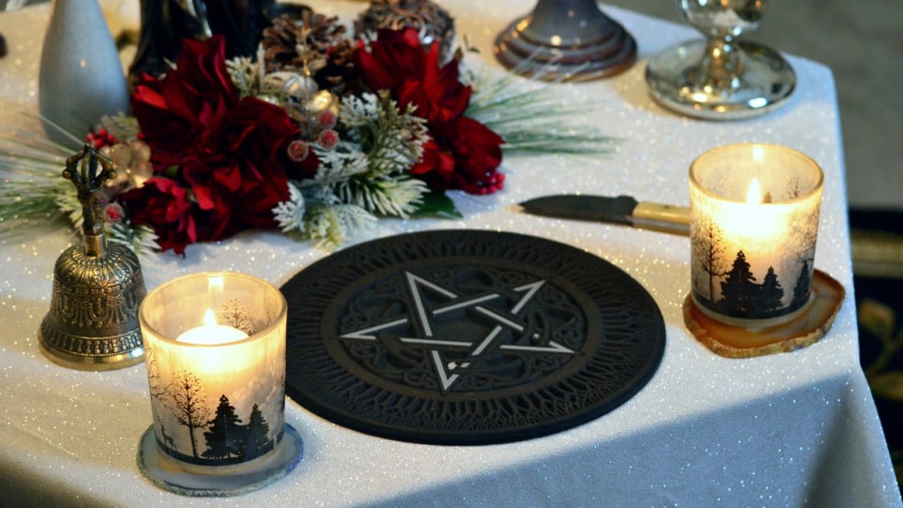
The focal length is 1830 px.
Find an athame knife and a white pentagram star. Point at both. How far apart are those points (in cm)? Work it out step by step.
Athame knife: pixel (612, 211), depth: about 133.4 cm
White pentagram star: pixel (456, 303), depth: about 121.5 cm
Gap across the image: about 13.1 cm
Depth gap = 133.4 - 121.5 = 11.9 cm
Total distance = sqrt(gap across the image^2 + depth gap^2) = sqrt(13.1^2 + 11.9^2) = 17.7 cm
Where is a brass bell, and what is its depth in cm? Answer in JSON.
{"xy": [94, 284], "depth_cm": 115.4}
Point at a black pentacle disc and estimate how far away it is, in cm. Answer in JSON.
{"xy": [466, 336], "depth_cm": 118.4}
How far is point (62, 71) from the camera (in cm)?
139.3
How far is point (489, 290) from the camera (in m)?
1.232
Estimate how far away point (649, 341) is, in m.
1.176
